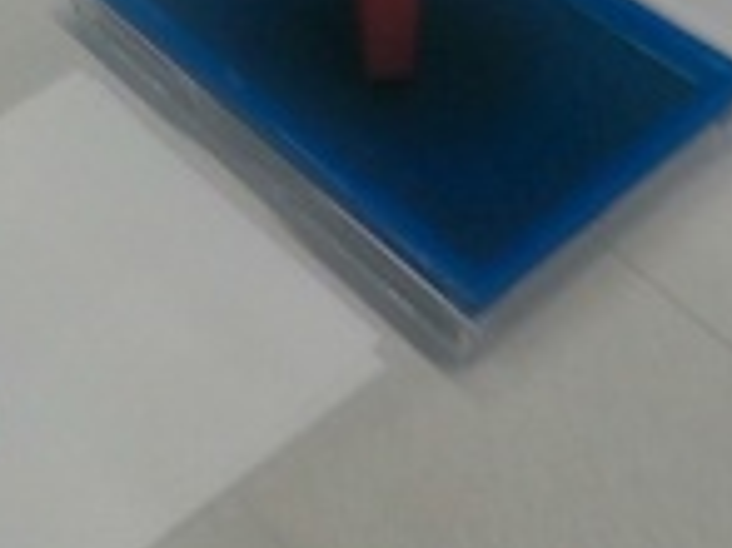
<question>What's the depth of point (326, 346) in this frame in cm? Answer in JSON.</question>
<answer>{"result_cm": 21.5}</answer>
<question>How long would a straight line from point (27, 191) to point (366, 141) be in cm? Answer in JSON.</question>
<answer>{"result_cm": 7.7}</answer>
<question>Tell me how far it is between point (704, 391) and point (385, 127). (in cm) Answer in JSON.</question>
<answer>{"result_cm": 8.2}</answer>
<question>Could you estimate how far point (366, 141) is from the camera in cm? Answer in JSON.</question>
<answer>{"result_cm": 22.5}</answer>
<question>What depth would a depth sensor at the camera report for point (385, 127) in cm? Answer in JSON.</question>
<answer>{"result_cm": 22.7}</answer>
